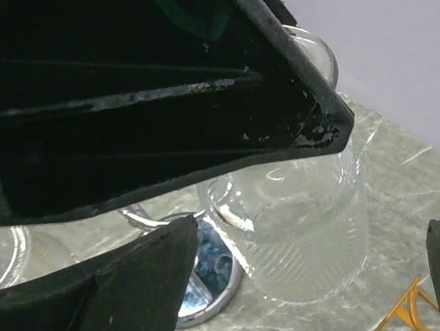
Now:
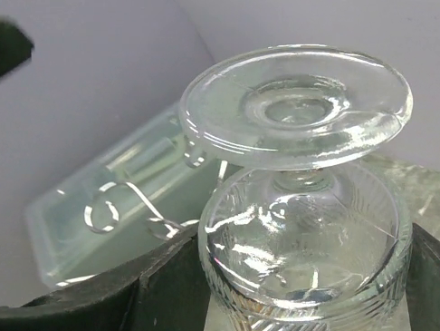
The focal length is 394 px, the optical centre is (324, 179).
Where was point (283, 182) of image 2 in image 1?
moved
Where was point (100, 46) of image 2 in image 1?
out of view
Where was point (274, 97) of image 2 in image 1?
moved
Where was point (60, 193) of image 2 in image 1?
out of view
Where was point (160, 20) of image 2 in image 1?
out of view
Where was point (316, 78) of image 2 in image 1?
moved
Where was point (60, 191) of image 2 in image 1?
out of view
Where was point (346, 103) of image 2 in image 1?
moved
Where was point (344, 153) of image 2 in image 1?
moved
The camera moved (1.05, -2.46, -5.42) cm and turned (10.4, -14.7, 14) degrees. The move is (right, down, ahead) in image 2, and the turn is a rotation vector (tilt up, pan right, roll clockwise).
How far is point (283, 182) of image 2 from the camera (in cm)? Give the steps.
Same point in image 1: it moved, so can't triangulate
Depth by eye ~ 10.5 cm
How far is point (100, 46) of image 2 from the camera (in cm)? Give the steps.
Same point in image 1: out of view, so can't triangulate
Depth by eye ~ 68.4 cm
